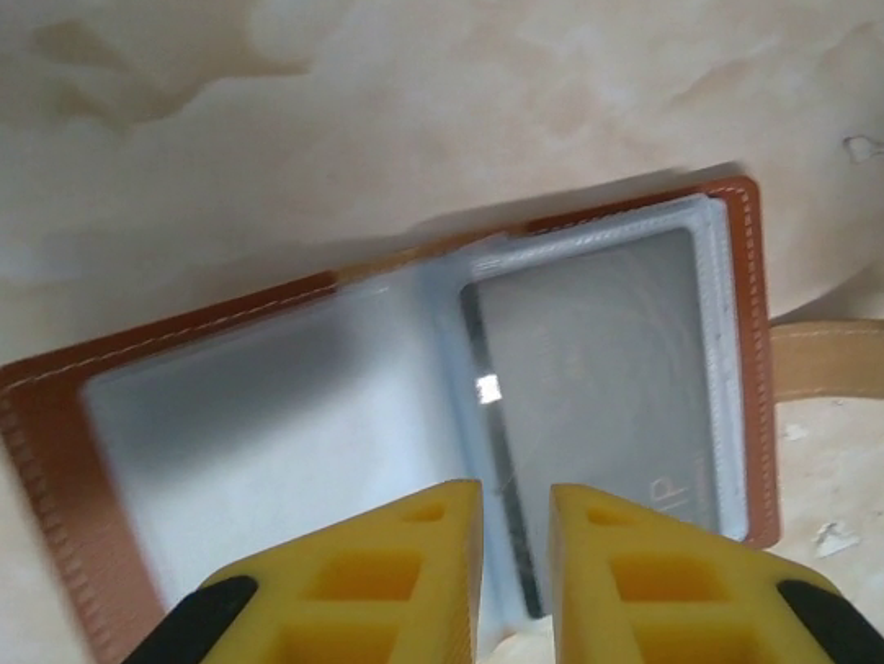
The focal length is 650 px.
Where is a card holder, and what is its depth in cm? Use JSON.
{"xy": [183, 444], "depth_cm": 13.0}
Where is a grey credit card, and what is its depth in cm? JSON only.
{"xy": [585, 339], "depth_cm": 13.9}
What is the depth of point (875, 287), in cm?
17.6
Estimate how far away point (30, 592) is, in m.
0.131
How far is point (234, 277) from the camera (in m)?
0.129
